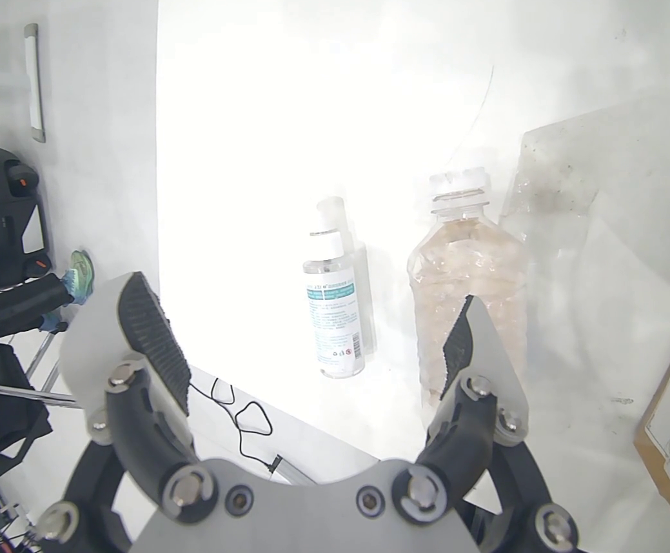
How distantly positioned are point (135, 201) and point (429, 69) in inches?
50.38

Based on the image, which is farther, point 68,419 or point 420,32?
point 68,419

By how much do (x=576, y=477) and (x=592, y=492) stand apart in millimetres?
18

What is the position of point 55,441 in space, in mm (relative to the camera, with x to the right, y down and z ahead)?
(-2365, 1403, 2271)

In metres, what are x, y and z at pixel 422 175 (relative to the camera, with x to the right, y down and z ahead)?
(0.060, -0.069, 0.218)

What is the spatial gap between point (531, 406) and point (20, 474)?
5331 millimetres

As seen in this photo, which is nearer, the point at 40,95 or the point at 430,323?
the point at 430,323

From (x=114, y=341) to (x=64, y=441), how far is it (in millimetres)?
3266

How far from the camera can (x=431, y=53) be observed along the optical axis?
19.7 centimetres

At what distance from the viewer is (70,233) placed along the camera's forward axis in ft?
4.452

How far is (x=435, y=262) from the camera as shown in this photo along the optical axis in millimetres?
189

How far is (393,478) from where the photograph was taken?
0.059m

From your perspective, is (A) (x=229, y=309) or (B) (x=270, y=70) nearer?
(B) (x=270, y=70)

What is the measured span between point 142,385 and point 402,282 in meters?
0.197

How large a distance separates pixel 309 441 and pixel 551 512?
4.085 feet

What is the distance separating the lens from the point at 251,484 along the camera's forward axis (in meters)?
0.056

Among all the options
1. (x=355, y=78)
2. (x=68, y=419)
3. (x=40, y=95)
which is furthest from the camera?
(x=68, y=419)

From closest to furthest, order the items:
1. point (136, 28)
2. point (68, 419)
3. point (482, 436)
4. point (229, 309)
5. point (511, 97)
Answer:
point (482, 436) < point (511, 97) < point (229, 309) < point (136, 28) < point (68, 419)

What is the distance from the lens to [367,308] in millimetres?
260

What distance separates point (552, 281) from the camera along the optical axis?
0.680ft

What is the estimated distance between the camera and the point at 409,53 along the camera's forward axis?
20.1 cm

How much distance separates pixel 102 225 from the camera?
1.257m

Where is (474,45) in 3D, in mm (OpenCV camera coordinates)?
(84, -139, 187)
